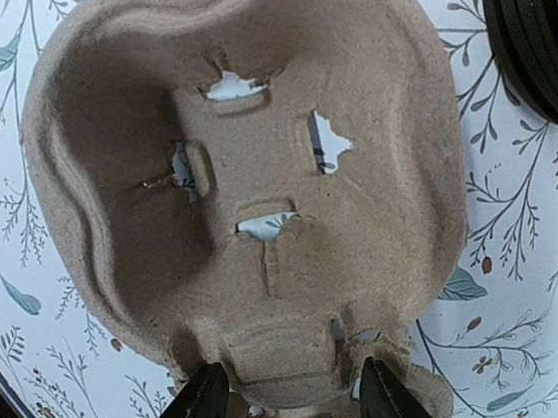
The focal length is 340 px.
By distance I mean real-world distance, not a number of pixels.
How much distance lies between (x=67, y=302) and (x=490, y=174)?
0.617 ft

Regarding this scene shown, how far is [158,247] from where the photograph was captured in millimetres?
94

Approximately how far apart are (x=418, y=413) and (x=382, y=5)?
0.299 feet

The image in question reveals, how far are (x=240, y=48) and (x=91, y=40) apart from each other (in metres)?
0.039

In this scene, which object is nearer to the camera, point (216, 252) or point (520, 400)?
point (216, 252)

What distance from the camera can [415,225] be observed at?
7.7 centimetres

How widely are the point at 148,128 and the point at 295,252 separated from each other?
0.194 feet

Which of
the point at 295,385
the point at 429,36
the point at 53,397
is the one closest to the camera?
the point at 429,36

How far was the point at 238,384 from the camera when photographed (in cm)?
8.7

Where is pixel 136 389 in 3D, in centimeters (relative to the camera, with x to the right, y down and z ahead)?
(-7.2, 9.1, 14.6)

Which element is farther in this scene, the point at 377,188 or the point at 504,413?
the point at 504,413

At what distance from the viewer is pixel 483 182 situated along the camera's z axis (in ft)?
0.388

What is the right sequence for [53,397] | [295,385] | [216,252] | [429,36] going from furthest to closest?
[53,397] → [216,252] → [295,385] → [429,36]

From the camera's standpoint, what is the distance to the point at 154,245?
0.092 m

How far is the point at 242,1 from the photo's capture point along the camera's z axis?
6.8 cm

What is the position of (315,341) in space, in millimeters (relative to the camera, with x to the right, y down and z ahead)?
(9, 33, 82)

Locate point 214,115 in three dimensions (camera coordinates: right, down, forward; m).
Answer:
(-0.021, -0.030, 0.106)

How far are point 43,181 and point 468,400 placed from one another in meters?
0.217

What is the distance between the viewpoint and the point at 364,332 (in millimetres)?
86

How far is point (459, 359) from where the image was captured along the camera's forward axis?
0.143 m

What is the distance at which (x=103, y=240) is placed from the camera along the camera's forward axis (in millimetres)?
75

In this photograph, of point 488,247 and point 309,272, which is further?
point 488,247

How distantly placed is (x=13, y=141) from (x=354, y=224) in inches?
5.39
